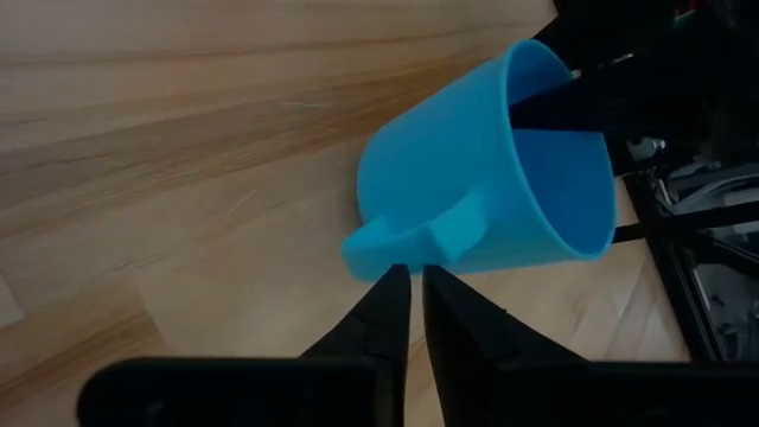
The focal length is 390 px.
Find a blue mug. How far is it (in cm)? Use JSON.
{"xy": [486, 195], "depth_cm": 12.8}
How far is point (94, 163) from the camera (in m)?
0.127
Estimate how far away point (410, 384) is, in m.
0.196
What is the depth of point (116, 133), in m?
0.133
